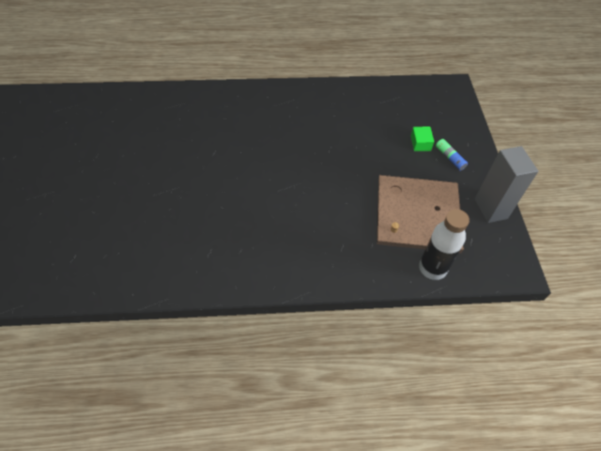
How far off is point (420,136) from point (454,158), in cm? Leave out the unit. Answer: 7.2
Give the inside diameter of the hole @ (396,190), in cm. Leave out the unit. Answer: 2.0
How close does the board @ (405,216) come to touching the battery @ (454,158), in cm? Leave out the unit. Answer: 3.6
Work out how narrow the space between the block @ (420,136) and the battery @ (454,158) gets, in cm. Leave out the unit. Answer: 0.9
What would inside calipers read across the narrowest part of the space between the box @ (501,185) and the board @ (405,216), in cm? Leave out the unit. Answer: 3.0
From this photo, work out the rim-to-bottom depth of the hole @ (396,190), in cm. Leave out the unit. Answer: 0.4
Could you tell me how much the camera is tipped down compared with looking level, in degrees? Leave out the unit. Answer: 56
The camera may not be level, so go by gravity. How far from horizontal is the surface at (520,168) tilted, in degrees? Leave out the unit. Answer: 1
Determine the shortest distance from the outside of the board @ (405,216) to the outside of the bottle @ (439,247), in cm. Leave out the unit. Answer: 0.9
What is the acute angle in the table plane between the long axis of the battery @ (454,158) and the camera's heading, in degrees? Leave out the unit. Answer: 33
